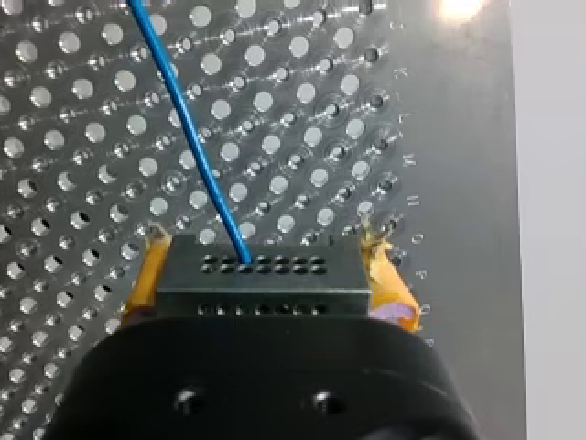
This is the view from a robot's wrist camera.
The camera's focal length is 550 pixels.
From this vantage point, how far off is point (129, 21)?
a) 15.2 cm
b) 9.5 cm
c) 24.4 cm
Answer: c
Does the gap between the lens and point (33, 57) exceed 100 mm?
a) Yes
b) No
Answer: a
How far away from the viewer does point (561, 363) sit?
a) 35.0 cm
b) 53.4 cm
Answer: a
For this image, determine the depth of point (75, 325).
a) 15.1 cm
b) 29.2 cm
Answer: b
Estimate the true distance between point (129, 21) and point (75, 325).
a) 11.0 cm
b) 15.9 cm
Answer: b
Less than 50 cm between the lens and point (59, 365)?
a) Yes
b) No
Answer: a
